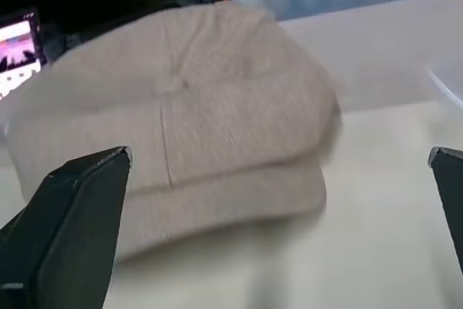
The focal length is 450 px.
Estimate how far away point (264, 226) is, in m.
0.219
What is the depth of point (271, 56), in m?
0.297
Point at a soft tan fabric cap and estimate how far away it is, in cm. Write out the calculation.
Location: (220, 107)
Endpoints: (15, 165), (331, 88)
Span in the image = sqrt((331 - 15)**2 + (165 - 88)**2) = 325 px
Physical span ~ 18.0 cm
Depth = focal length * physical span / span in the image = 450 * 18.0 / 325 = 24.9 cm
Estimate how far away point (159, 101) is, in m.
0.235
